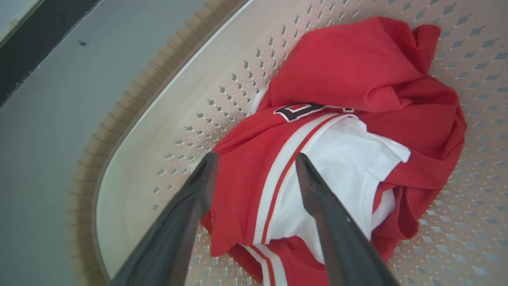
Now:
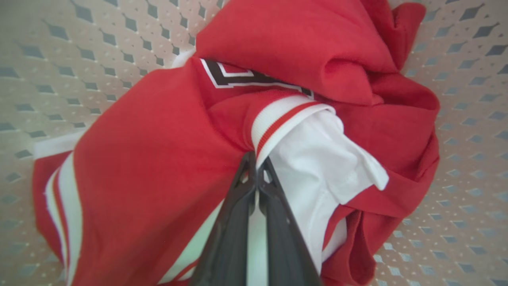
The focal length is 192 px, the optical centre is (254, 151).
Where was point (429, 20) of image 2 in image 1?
[445, 36]
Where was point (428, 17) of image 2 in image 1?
[443, 35]
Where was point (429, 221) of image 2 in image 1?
[463, 189]
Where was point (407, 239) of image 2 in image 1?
[448, 204]
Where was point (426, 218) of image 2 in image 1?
[461, 187]
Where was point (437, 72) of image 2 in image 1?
[459, 73]
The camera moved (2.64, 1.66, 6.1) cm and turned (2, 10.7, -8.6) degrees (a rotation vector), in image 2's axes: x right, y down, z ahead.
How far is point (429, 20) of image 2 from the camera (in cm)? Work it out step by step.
Match in image 1: (445, 36)
Lens distortion: too large to triangulate
Depth: about 11.0 cm
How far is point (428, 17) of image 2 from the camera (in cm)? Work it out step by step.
Match in image 1: (443, 35)
Lens distortion: too large to triangulate
Depth: about 10.9 cm
